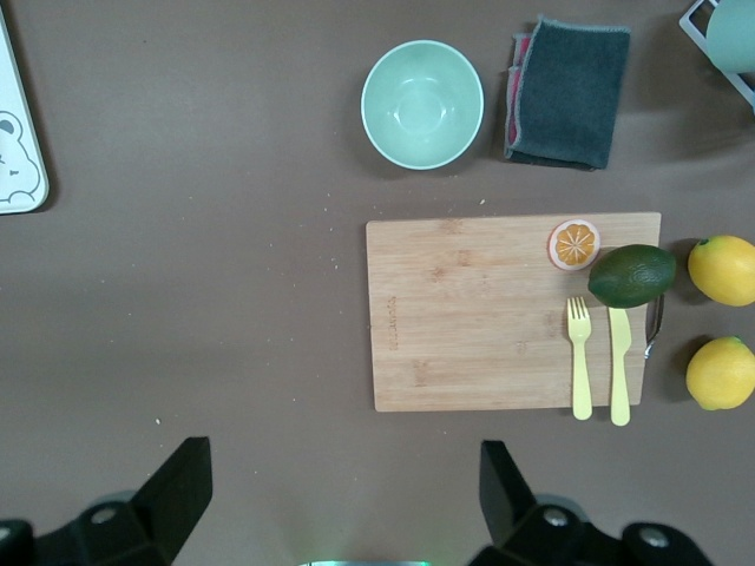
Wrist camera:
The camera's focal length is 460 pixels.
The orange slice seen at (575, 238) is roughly 5.6cm across.
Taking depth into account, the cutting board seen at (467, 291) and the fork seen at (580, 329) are 13.8cm apart.
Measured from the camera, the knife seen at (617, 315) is 52.8cm away.
